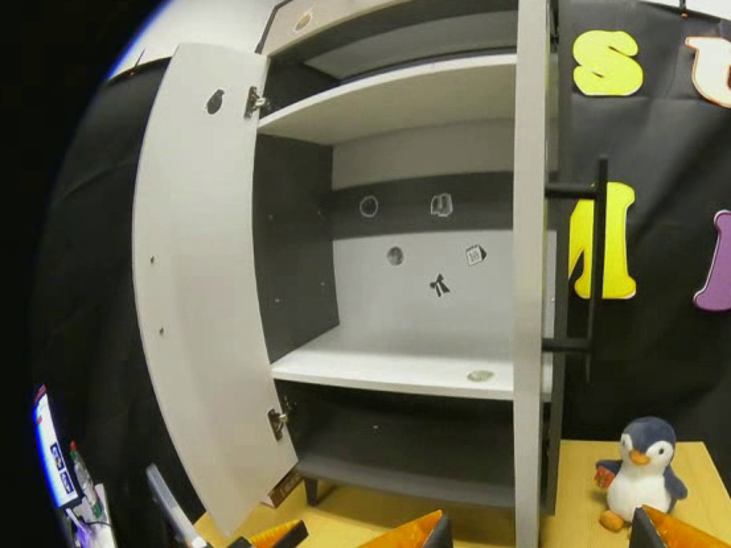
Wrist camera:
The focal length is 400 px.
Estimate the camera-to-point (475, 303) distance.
0.69 meters.
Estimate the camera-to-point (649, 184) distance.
0.72 meters.
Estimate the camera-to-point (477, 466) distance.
0.55 meters.
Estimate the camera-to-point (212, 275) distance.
0.57 meters.
